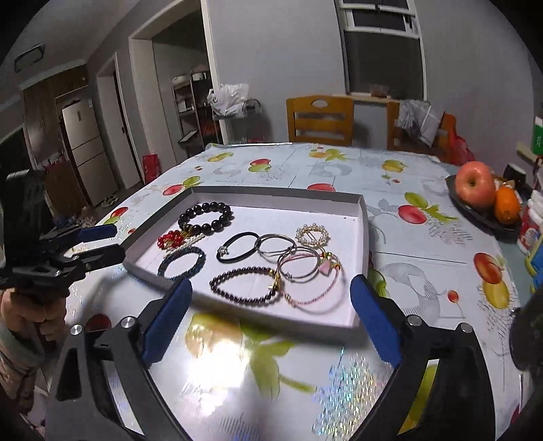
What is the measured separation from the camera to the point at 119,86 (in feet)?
5.444

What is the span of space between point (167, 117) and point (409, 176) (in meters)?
2.628

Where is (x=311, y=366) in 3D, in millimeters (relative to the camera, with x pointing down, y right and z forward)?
(113, 34, 134)

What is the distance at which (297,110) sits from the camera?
1.133 m

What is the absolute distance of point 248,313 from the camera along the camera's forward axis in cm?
15.4

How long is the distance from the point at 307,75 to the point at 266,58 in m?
0.304

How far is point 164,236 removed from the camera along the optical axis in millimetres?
287

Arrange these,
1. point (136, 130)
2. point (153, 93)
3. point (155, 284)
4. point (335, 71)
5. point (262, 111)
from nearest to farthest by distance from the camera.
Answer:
1. point (155, 284)
2. point (335, 71)
3. point (262, 111)
4. point (153, 93)
5. point (136, 130)

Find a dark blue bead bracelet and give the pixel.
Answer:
(181, 263)

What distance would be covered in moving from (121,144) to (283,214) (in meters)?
3.486

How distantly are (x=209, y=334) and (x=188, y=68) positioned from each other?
10.227 feet

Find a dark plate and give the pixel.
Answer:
(475, 207)

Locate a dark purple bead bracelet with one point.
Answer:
(244,285)

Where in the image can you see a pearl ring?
(312,234)

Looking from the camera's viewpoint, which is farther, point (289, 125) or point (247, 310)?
point (289, 125)

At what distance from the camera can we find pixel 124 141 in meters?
2.571

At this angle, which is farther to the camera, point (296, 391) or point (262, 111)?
point (262, 111)

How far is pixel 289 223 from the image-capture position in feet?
0.947

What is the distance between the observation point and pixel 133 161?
9.291ft

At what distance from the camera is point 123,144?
2.577m

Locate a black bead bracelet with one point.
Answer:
(205, 217)

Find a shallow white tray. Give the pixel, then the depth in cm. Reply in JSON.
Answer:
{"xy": [363, 231], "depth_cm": 21.7}

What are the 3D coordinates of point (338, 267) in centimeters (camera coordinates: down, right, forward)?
(4.8, 7.4, 21.1)
